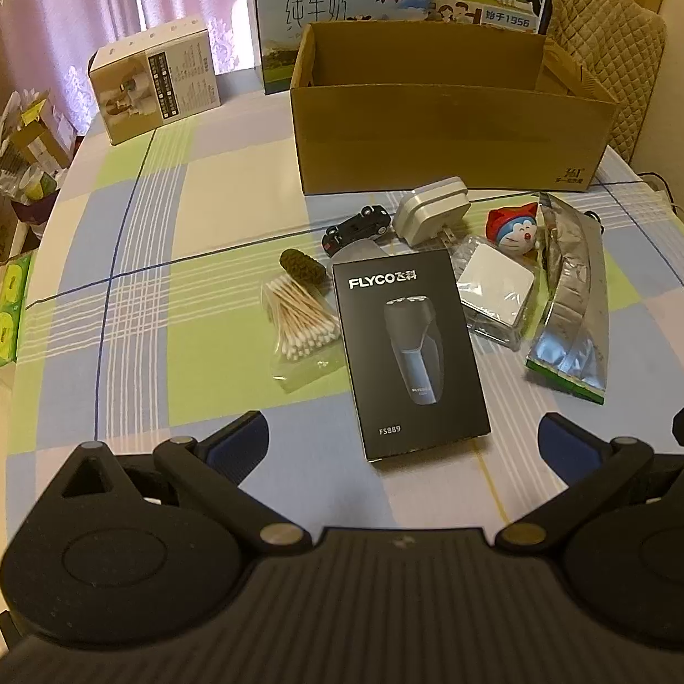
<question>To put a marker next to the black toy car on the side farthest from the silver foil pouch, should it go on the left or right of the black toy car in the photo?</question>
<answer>Left.</answer>
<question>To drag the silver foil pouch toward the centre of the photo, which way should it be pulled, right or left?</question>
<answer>Left.</answer>
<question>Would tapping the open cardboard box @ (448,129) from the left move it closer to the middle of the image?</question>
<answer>No.</answer>
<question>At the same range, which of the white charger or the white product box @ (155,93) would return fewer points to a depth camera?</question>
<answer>The white charger.</answer>
